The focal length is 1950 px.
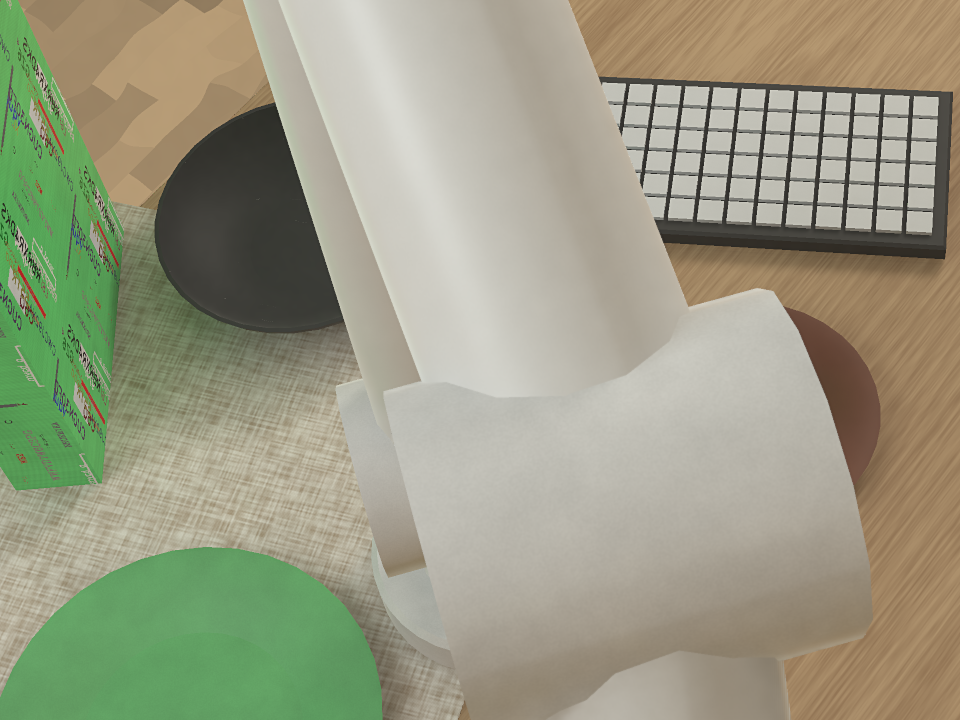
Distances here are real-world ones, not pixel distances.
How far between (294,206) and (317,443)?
18.7 centimetres

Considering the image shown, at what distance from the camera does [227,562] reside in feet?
3.85

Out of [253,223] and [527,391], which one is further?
[253,223]

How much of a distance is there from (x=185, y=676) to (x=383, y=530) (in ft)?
0.71

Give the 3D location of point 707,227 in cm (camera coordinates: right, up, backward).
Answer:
(14.8, 8.6, -126.6)

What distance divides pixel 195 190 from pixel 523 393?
2.662 ft

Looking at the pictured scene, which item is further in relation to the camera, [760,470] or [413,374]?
[413,374]

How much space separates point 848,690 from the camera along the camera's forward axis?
3.611 ft

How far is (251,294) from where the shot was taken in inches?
50.86

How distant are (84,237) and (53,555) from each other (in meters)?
0.20

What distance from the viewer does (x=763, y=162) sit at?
1.28 meters

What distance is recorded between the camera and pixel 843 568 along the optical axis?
20.84 inches

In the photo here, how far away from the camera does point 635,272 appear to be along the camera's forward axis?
1.805ft

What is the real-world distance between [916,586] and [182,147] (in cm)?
126.0

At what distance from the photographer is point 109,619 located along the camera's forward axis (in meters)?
1.17

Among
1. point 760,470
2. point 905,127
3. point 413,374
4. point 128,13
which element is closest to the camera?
point 760,470

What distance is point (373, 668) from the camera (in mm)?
1121

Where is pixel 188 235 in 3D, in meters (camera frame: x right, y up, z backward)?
(-0.194, 0.083, -1.303)

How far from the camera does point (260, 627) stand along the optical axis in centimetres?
115.7

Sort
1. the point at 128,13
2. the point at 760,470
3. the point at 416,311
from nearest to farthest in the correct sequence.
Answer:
the point at 760,470 < the point at 416,311 < the point at 128,13

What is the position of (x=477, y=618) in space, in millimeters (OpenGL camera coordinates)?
(-1, -69, -522)

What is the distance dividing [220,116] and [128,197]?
143 millimetres
